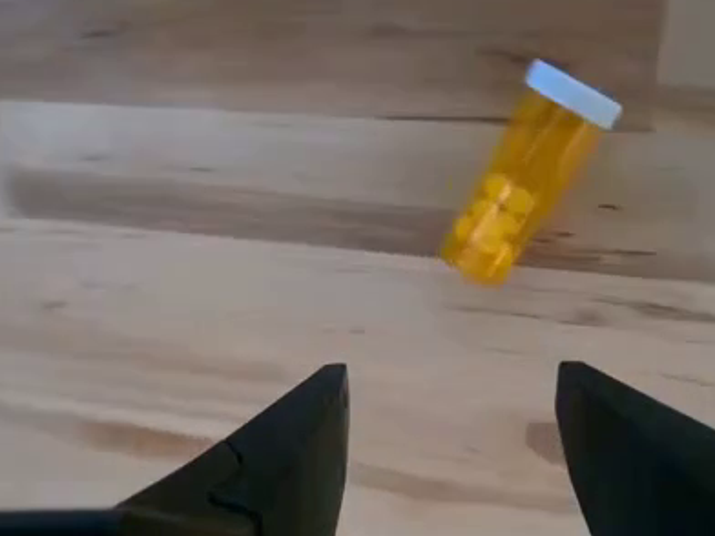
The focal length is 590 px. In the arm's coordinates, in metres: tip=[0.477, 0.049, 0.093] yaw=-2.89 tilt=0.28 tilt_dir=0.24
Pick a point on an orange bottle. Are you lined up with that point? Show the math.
Orange bottle: at (528, 172)
Where the gripper would land: (512, 256)
Gap right in the image ≈ 0.002 m
Gap up in the image ≈ 0.025 m
Image right, in the arm's axes = (cos(yaw), sin(yaw)) = (cos(-2.89), sin(-2.89)) = (-0.969, -0.249)
Image up, in the arm's axes = (-sin(yaw), cos(yaw)) = (0.249, -0.969)
Move = gap right × image right + gap up × image up = 0.002 × (-0.969, -0.249) + 0.025 × (0.249, -0.969) = (0.004, -0.025) m
Target = tip + move = (0.477, 0.049) + (0.004, -0.025) = (0.481, 0.024) m
Length of the move = √(0.004² + (-0.025)²) = 0.025 m
Lined up (within 0.02 m)? 0.025 ≥ 0.02, so no
